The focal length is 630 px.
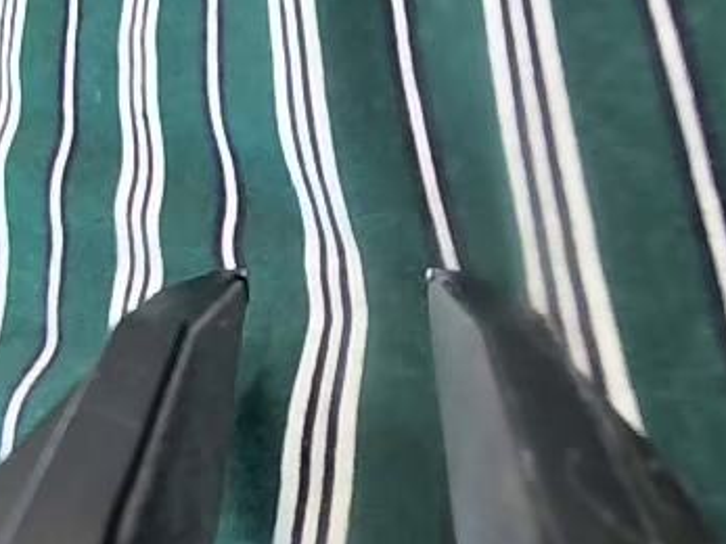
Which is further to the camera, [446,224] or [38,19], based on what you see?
[38,19]

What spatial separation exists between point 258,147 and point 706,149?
3.01 inches

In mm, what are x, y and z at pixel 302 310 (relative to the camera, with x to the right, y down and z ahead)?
(-11, 7, 109)

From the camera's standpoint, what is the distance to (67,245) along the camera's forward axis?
0.428ft

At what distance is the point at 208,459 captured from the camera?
7.5 centimetres

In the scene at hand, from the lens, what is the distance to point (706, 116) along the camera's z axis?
103 millimetres

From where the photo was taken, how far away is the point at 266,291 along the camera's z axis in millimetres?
112

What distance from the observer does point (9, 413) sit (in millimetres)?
124

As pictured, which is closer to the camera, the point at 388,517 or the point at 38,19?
the point at 388,517

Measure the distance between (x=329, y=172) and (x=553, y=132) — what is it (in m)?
0.04

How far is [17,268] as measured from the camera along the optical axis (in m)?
0.13

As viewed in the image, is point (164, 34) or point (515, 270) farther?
point (164, 34)

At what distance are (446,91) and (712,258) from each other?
51 millimetres

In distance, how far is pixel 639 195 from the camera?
10.0 centimetres

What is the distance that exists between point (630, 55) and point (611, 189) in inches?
0.97

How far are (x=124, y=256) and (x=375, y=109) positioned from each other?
0.192ft

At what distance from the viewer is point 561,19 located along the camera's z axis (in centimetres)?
11.0

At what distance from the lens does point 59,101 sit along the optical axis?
140 mm

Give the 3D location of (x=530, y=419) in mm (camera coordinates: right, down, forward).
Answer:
(17, 15, 67)

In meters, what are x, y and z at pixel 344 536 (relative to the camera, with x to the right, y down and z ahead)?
(-0.003, 0.040, 0.099)

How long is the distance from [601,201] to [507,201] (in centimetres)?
1.4
